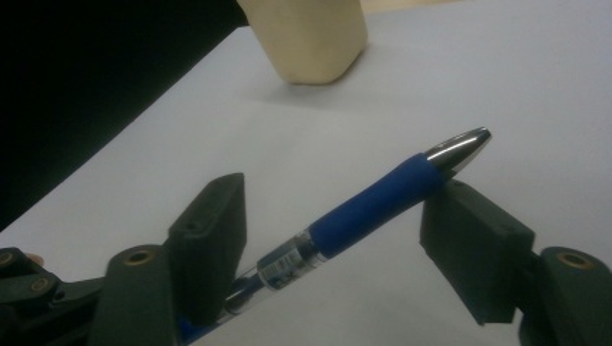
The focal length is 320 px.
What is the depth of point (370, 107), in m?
0.263
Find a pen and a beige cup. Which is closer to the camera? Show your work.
Pen: pixel (417, 178), depth ≈ 7.8 cm
Beige cup: pixel (311, 32), depth ≈ 26.4 cm
Depths: 7.8 < 26.4
Answer: pen
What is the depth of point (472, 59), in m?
0.249
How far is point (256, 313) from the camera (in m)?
0.181
